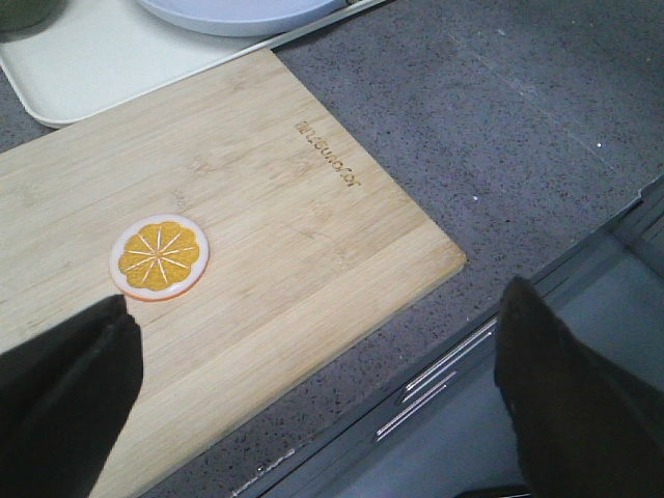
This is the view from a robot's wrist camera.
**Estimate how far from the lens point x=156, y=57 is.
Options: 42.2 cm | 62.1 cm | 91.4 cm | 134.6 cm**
42.2 cm

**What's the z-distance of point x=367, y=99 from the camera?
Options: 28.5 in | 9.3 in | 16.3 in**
16.3 in

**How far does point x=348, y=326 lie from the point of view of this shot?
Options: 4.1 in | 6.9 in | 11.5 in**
11.5 in

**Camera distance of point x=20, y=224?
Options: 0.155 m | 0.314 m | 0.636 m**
0.314 m

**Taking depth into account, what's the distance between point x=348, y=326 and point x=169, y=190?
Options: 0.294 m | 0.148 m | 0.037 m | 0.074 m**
0.148 m

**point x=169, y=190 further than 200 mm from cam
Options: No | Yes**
Yes

